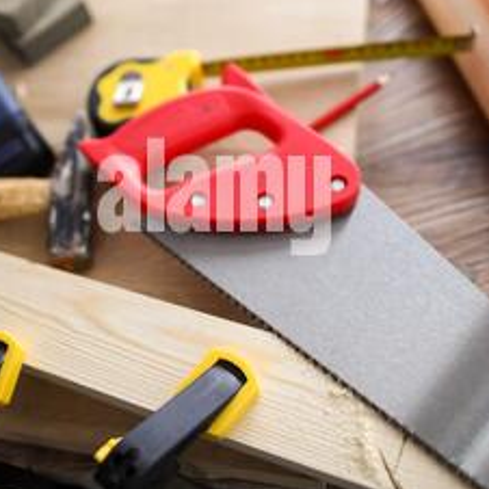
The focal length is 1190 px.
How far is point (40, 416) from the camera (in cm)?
61.4
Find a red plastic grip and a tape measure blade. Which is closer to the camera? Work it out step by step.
Red plastic grip: pixel (239, 182), depth: about 61.4 cm
Tape measure blade: pixel (345, 55), depth: about 69.6 cm
Comparison: 61.4 < 69.6
Closer to the camera: red plastic grip
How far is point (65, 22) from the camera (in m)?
0.748
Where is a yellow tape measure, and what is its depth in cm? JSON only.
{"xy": [189, 72], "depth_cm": 68.8}
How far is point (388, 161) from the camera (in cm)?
68.7
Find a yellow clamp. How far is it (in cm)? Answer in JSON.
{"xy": [226, 414], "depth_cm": 55.4}
